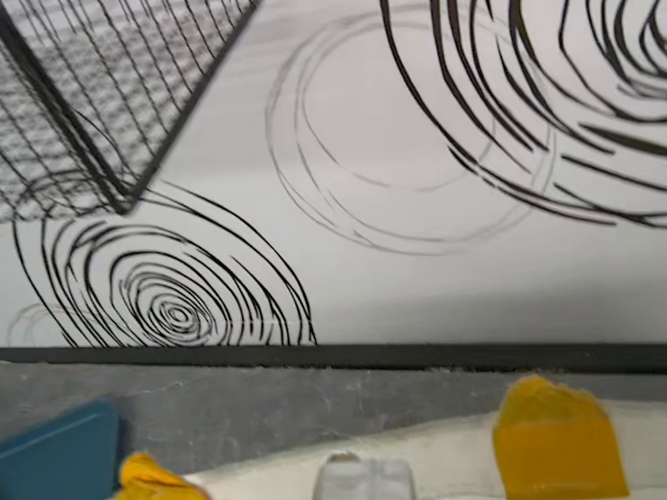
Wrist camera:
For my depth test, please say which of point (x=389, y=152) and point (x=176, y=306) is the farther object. point (x=176, y=306)
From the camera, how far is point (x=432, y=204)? approximately 41.5 cm
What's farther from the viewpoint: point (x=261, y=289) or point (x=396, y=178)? point (x=261, y=289)
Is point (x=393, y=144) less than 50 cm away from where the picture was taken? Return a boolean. true
